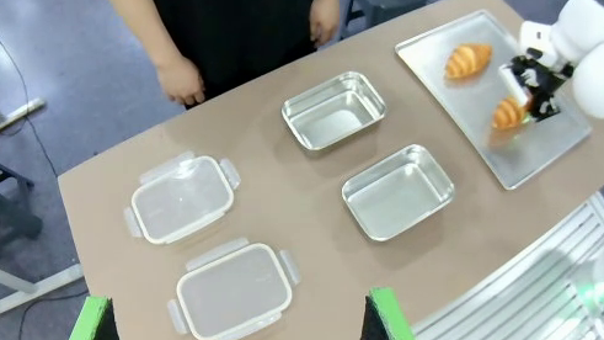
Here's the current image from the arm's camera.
### If I add a logo on one half, which half makes it overlap the croissant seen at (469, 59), right or left?
Right

### Which direction, right or left, would you tug the croissant to get it nearer the middle of the image?
Left

